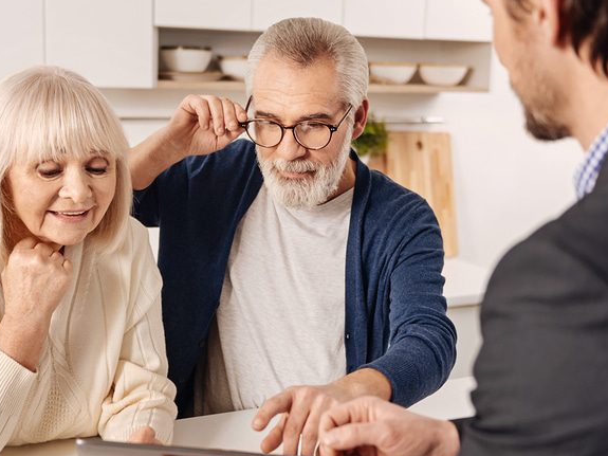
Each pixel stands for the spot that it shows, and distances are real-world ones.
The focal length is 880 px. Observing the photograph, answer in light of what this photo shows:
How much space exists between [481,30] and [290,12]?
793 mm

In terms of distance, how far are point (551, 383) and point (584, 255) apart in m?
0.10

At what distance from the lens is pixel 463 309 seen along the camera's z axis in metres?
2.96

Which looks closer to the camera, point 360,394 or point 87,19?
point 360,394

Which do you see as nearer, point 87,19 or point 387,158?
point 87,19

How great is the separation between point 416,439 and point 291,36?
954 millimetres

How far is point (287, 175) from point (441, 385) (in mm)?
512

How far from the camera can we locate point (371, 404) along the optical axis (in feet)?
3.67

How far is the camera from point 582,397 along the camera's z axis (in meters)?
0.67

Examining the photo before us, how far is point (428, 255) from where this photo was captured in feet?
5.94

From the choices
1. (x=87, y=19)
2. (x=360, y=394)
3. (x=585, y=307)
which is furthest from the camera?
(x=87, y=19)

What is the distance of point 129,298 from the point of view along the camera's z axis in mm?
1536

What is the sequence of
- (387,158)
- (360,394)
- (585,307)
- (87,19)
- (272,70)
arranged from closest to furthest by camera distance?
1. (585,307)
2. (360,394)
3. (272,70)
4. (87,19)
5. (387,158)

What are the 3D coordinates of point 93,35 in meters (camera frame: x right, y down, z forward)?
(-0.63, -0.57, 2.63)

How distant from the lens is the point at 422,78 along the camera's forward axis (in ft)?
11.0

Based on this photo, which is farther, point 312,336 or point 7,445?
point 312,336

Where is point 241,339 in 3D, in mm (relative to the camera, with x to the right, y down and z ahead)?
(-133, 237, 1874)

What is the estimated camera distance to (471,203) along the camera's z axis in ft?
12.1

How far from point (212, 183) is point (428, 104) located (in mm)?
1790

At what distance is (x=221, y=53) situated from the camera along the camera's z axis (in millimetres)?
3089

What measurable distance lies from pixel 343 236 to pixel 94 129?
679mm

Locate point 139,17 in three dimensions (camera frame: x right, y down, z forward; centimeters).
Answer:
(-50, -64, 269)

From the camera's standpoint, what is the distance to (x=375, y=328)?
1834 millimetres
